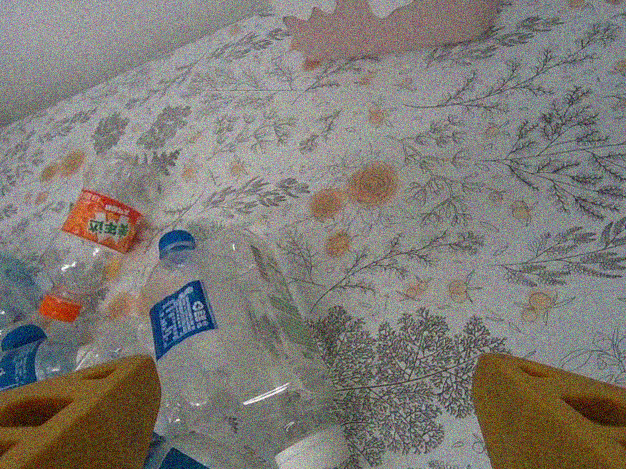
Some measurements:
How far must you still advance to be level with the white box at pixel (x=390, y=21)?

~290 mm.

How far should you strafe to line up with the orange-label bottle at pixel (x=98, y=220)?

Left by 189 mm.

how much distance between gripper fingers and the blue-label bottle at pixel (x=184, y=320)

~182 mm.

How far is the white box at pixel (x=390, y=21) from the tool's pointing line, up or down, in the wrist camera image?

Up by 90 mm.

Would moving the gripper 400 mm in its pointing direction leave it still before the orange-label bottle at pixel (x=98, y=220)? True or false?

False.

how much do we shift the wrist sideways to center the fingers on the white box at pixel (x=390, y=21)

Right by 62 mm.

